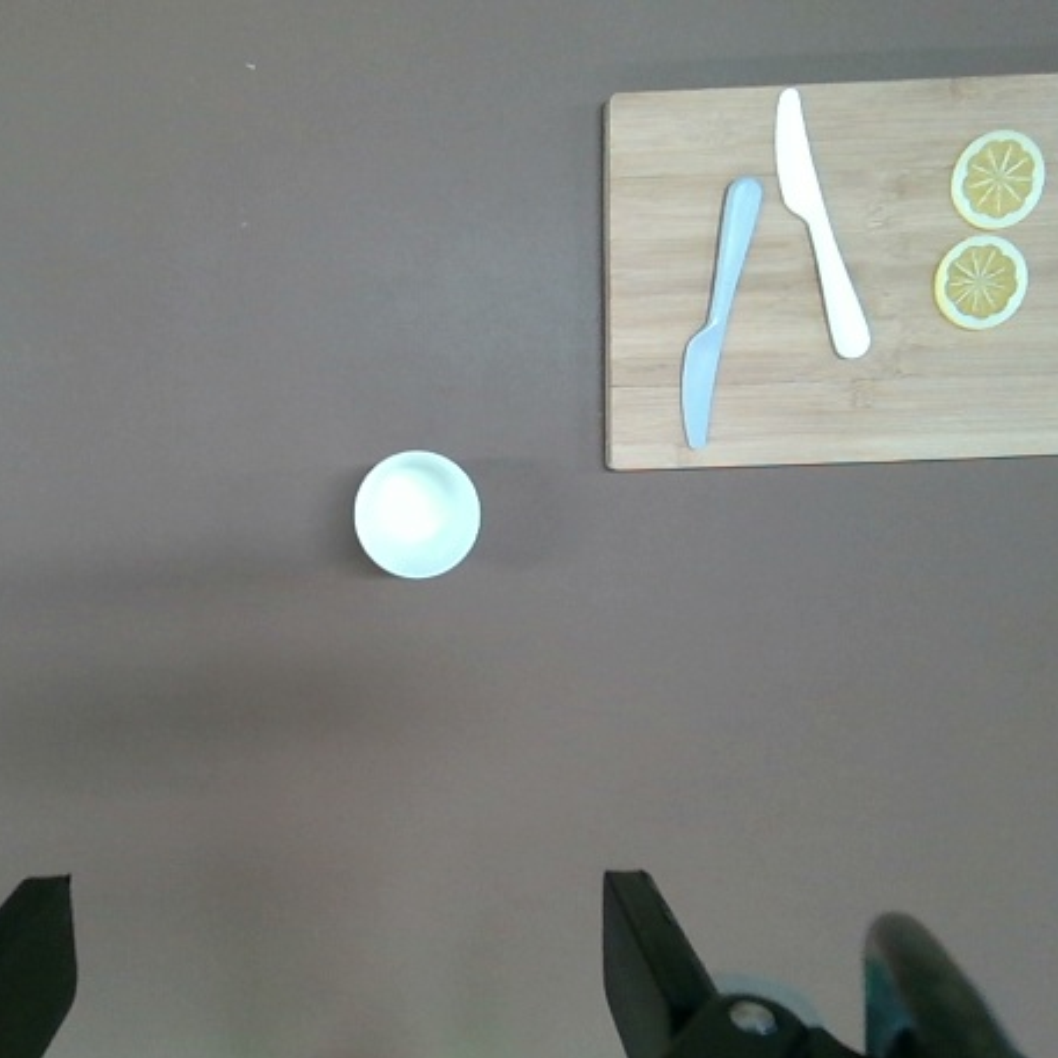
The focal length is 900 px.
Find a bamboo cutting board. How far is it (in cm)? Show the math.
Position in the image: (940, 393)
Opposite edges: (864, 85), (877, 461)
Size in the image = sqrt((877 - 864)**2 + (461 - 85)**2) = 376 px
Physical size ~ 23.6 cm
Distance = focal length * physical size / size in the image = 900 * 23.6 / 376 = 56.5 cm
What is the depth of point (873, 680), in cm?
62.8
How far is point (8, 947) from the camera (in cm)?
12.5
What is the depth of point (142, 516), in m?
0.622
